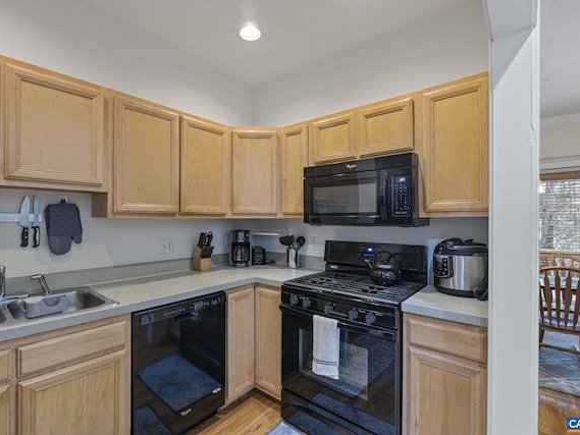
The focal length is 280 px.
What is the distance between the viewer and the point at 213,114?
2.70 metres

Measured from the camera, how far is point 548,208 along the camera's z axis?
4.30 metres

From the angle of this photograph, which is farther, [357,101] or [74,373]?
[357,101]

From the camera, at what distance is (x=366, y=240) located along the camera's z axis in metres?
2.35

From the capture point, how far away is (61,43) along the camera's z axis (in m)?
1.77

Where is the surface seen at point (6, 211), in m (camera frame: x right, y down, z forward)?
(-1.66, -0.04, 1.58)

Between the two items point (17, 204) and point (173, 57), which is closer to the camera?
point (17, 204)

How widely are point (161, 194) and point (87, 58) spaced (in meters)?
1.05

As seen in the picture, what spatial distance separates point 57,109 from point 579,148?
544 cm

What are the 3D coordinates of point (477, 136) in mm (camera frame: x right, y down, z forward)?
(1059, -462, 1667)

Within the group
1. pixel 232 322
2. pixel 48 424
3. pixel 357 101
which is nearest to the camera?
pixel 48 424

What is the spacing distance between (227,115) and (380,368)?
2.51 meters

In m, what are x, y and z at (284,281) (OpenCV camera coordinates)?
(-0.04, 0.46, 2.03)

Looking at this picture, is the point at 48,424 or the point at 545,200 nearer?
the point at 48,424

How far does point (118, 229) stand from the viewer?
6.73 feet

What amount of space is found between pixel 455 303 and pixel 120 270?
2.19 m

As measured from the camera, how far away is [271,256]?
2890 millimetres

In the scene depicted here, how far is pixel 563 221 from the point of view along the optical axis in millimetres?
4226

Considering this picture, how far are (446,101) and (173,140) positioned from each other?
5.97ft

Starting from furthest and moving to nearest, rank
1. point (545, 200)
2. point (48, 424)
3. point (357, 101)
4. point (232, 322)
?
point (545, 200) → point (357, 101) → point (232, 322) → point (48, 424)

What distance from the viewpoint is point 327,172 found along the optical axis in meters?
2.11

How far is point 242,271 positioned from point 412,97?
1806 mm

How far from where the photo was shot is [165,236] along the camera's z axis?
2.34 m
